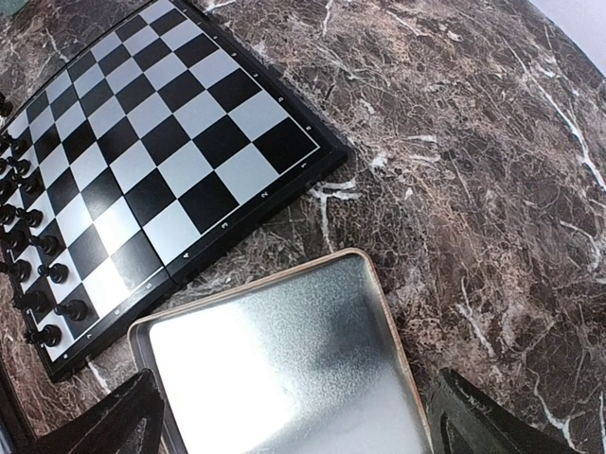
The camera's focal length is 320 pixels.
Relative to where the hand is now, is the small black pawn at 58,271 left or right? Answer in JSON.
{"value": "left"}
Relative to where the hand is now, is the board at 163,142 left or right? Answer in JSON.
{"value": "left"}
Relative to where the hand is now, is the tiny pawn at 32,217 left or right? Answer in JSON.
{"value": "left"}
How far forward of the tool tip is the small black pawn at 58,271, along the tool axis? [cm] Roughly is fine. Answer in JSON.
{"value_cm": 10}
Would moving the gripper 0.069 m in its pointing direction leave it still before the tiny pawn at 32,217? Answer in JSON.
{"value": true}
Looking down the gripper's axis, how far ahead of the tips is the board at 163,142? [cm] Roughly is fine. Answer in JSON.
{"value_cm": 16}
